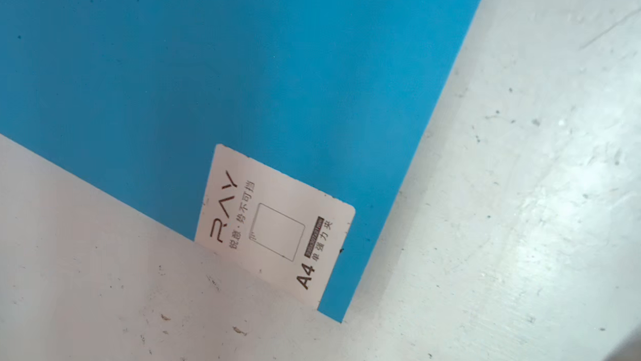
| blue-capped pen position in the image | Not in this picture |
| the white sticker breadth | 5.6 centimetres |
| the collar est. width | Can't see any collar |
